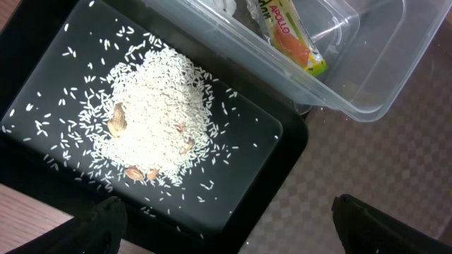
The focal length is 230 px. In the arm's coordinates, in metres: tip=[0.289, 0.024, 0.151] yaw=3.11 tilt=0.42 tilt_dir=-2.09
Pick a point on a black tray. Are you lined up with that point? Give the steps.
Black tray: at (32, 29)
Going straight down, the gripper lands at: (196, 146)
Gap right in the image ≈ -0.143 m
Gap up in the image ≈ 0.109 m
Image right, in the arm's axes = (cos(yaw), sin(yaw)) = (cos(3.11), sin(3.11)) = (-1.000, 0.032)
Image up, in the arm's axes = (-sin(yaw), cos(yaw)) = (-0.032, -1.000)
Move = gap right × image right + gap up × image up = -0.143 × (-1.000, 0.032) + 0.109 × (-0.032, -1.000) = (0.140, -0.114) m
Target = tip + move = (0.289, 0.024) + (0.140, -0.114) = (0.429, -0.090) m
Length of the move = √(0.140² + (-0.114)²) = 0.181 m
Lined up (within 0.02 m)? 0.181 ≥ 0.02, so no
